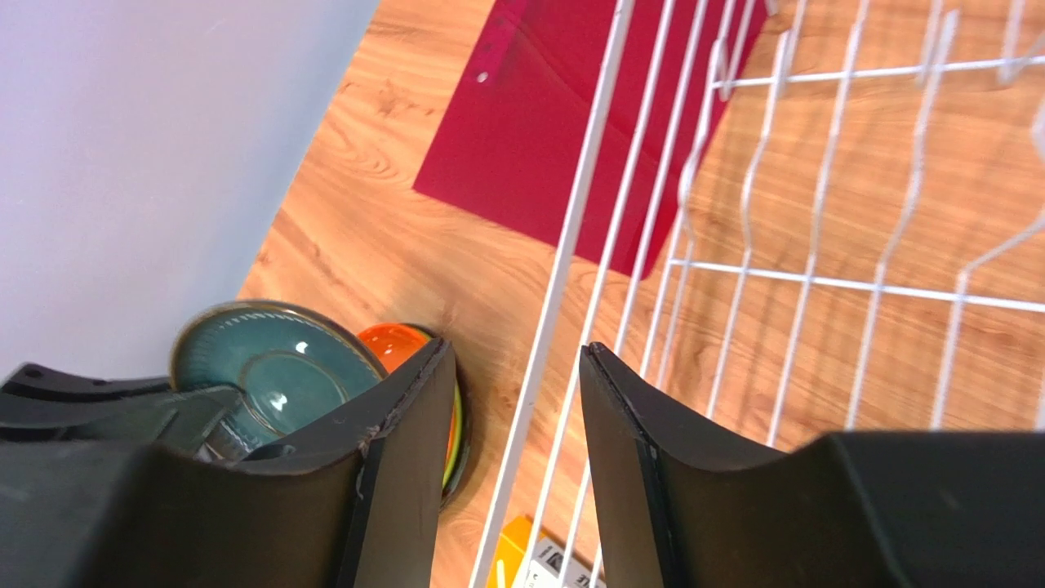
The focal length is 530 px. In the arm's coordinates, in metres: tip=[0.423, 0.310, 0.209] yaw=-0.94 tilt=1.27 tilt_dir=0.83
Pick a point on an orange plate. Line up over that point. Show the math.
Orange plate: pixel (393, 343)
Spot straight below the gripper: (702, 412)
Gap right in the picture ≈ -0.226 m
Gap up in the picture ≈ 0.066 m
Picture right, in the arm's axes = (cos(yaw), sin(yaw)) = (cos(-0.94), sin(-0.94)) = (0.590, -0.808)
Picture up, in the arm's axes = (-sin(yaw), cos(yaw)) = (0.808, 0.590)
Move = gap right * picture right + gap up * picture up = -0.226 * (0.590, -0.808) + 0.066 * (0.808, 0.590) = (-0.080, 0.222) m
Goal = tip + move = (0.423, 0.310) + (-0.080, 0.222) = (0.343, 0.532) m
Length of the move = sqrt((-0.080)^2 + 0.222^2) = 0.236 m
Already lined up (within 0.02 m)? 0.236 >= 0.02, so no
